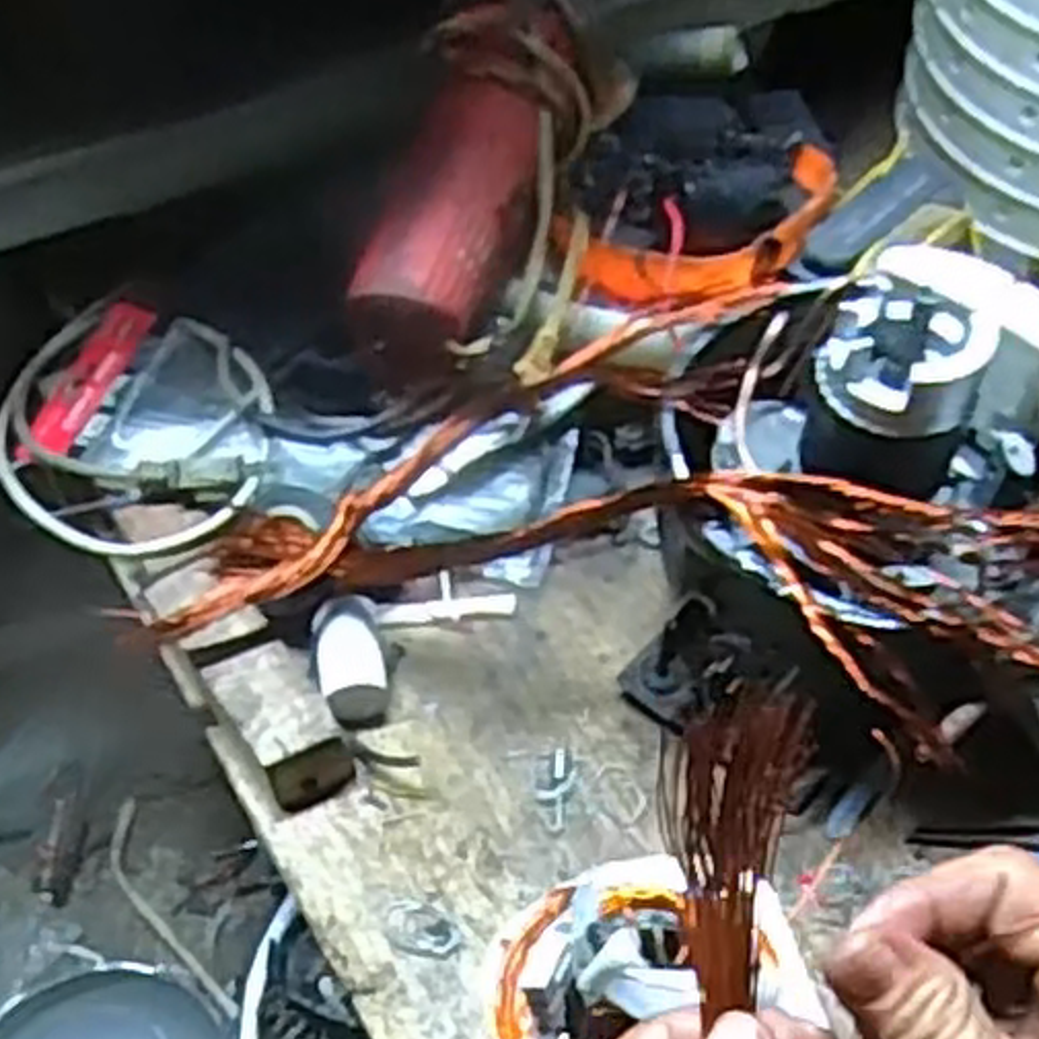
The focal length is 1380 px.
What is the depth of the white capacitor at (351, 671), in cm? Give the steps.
Edge pixels: (338, 597), (362, 730)
Physical size ~ 6.2 cm
Size in pixels = sqrt((362 - 338)**2 + (730 - 597)**2) = 135 px
Distance = focal length * physical size / size in pixels = 1380 * 6.2 / 135 = 63.4 cm
